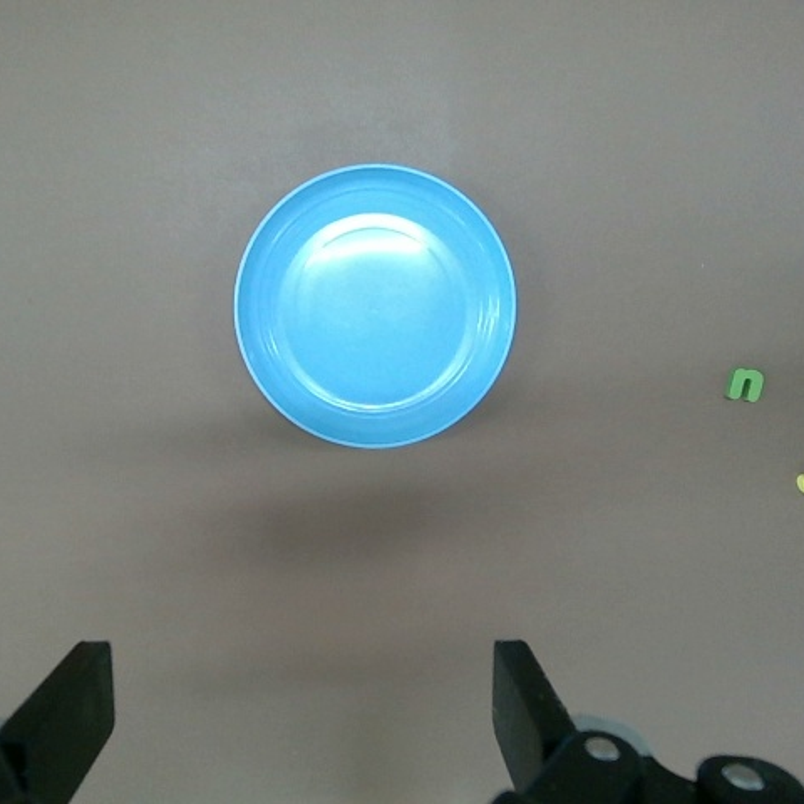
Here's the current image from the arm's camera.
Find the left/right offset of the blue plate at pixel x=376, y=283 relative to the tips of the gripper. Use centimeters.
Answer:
right 3.2 cm
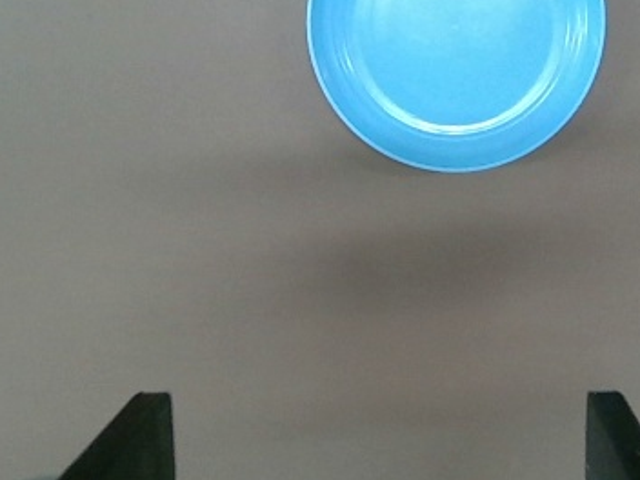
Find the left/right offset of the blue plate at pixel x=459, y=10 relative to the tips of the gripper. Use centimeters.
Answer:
right 3.3 cm
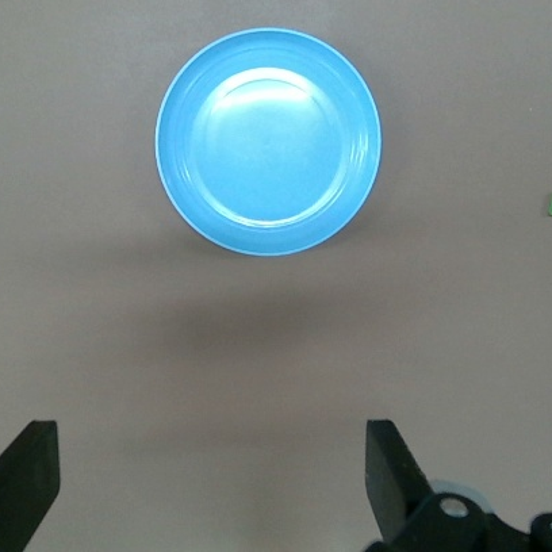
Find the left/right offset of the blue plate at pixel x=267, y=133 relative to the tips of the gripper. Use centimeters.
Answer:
right 2.9 cm
